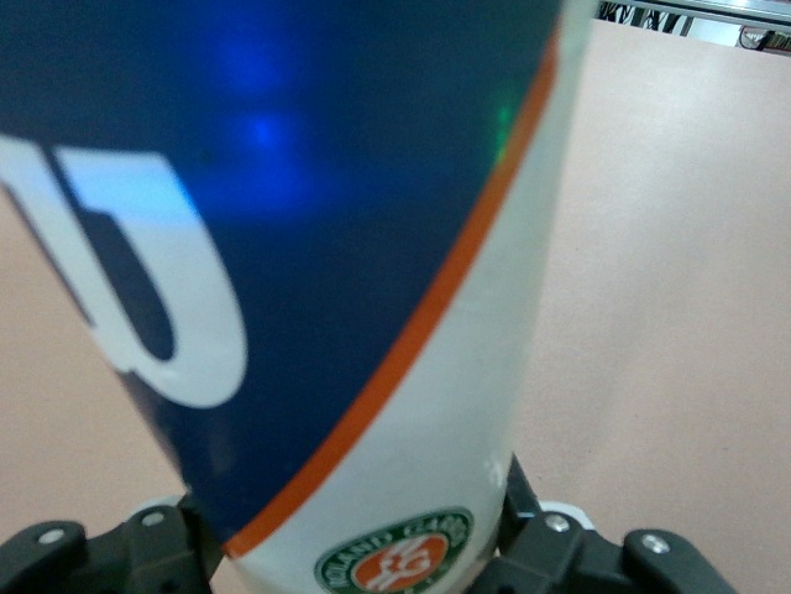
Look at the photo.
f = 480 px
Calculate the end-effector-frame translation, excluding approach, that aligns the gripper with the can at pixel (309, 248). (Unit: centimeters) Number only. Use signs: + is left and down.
[0.2, -7.8]

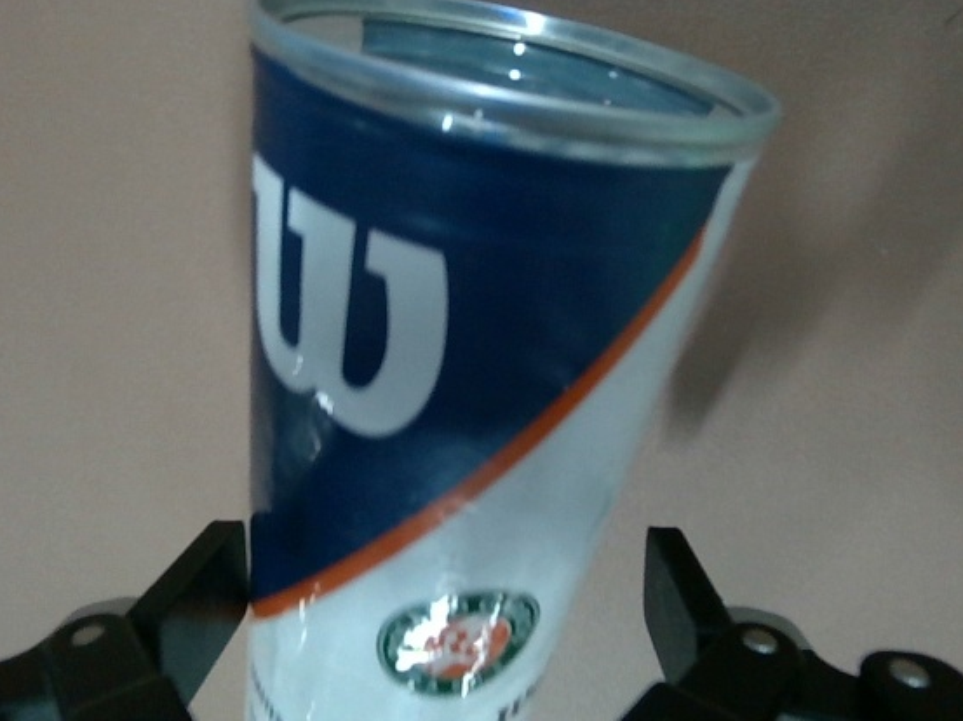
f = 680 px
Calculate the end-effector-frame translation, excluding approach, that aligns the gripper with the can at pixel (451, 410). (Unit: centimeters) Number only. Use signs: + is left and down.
[-0.5, -5.4]

